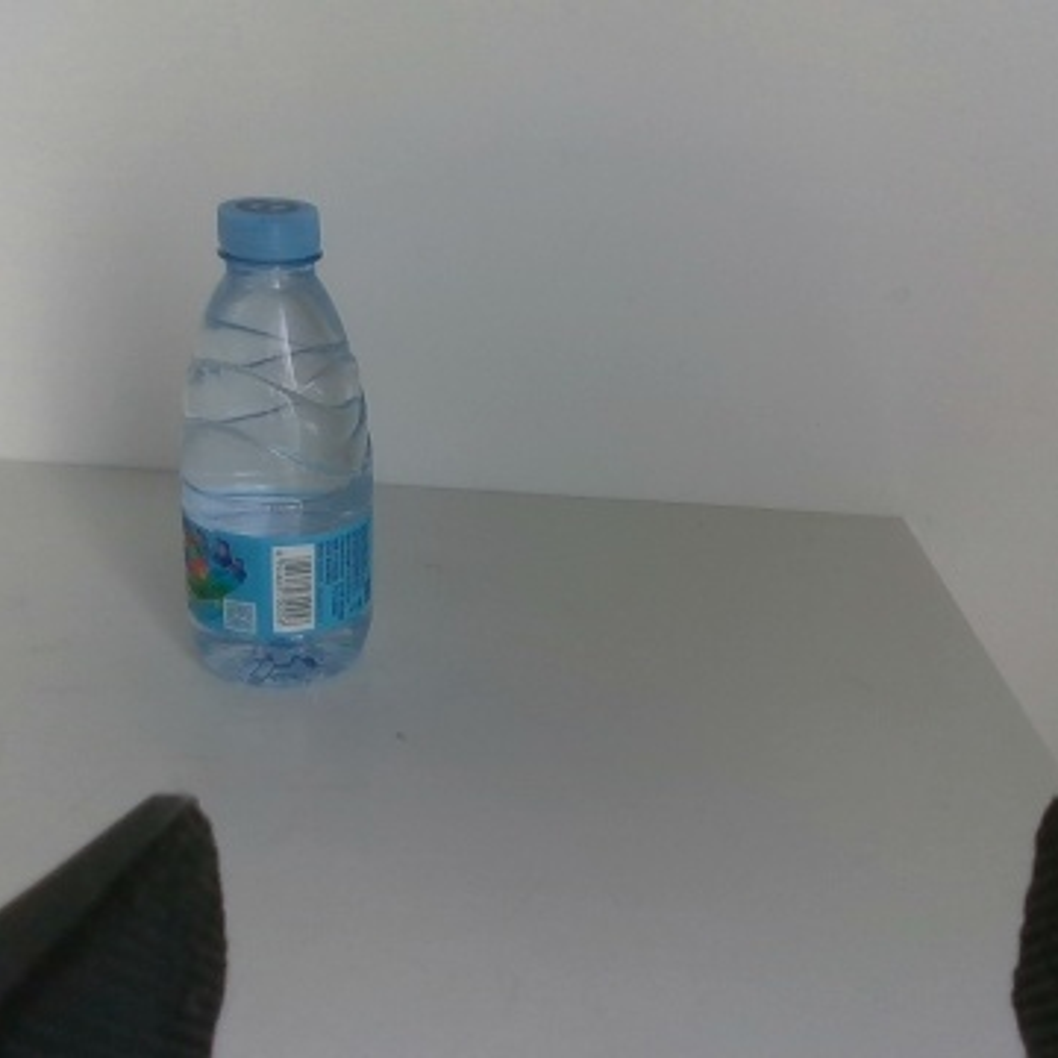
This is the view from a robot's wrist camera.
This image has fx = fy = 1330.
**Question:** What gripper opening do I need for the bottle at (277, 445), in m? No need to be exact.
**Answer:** 0.06 metres

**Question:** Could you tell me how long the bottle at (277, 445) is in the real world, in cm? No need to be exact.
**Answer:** 17 centimetres

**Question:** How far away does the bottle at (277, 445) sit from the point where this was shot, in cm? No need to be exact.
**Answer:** 46 centimetres

